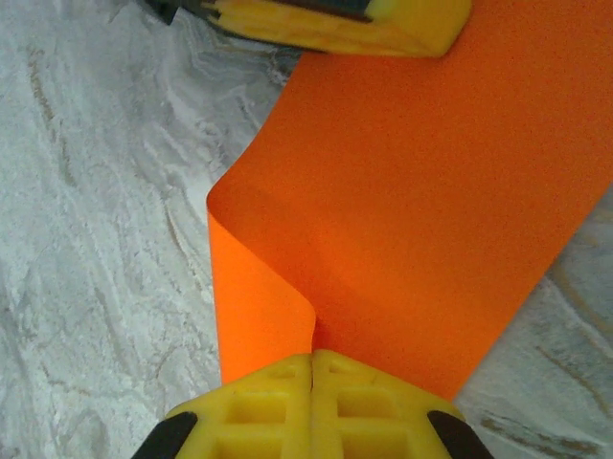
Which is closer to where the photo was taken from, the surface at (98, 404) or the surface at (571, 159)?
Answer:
The surface at (571, 159) sits closer.
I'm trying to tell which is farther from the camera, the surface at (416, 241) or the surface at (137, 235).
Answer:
The surface at (137, 235) is the more distant one.
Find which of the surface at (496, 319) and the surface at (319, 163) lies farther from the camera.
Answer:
That's the surface at (319, 163).
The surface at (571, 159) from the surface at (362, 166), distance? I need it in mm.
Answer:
I'd say 51 millimetres.
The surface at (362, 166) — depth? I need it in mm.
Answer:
Roughly 109 millimetres.
